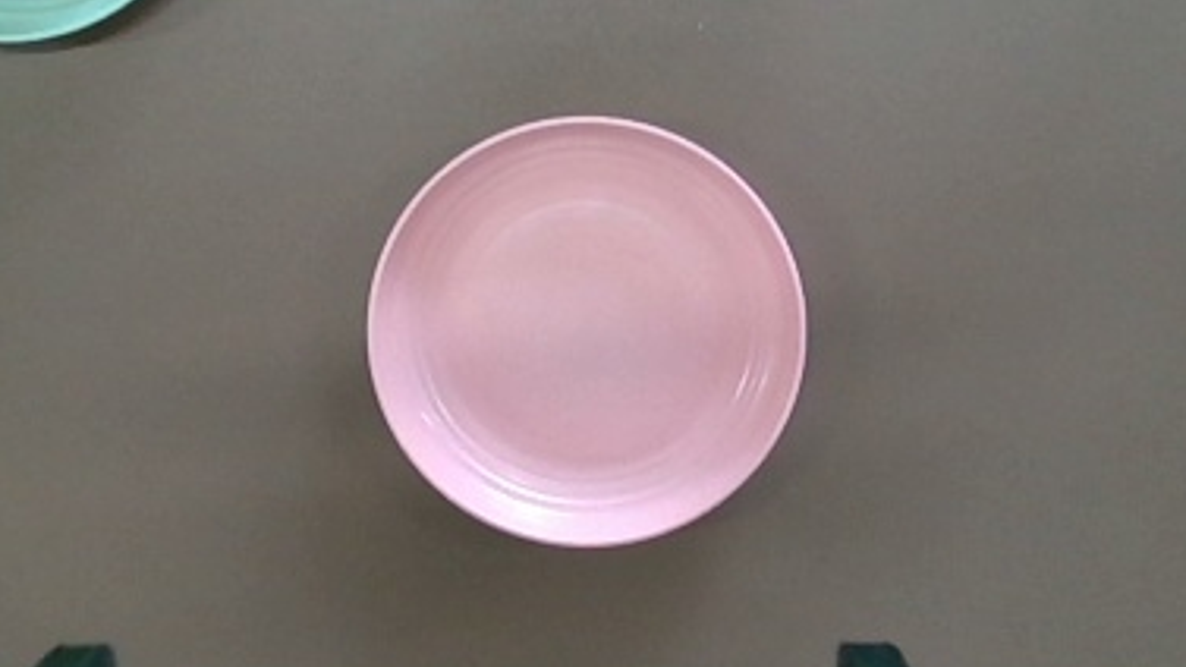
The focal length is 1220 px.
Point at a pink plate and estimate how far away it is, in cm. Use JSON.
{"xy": [586, 325], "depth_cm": 57.0}
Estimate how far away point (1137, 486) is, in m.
0.57
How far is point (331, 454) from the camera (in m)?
0.58
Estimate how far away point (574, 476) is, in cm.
57.0
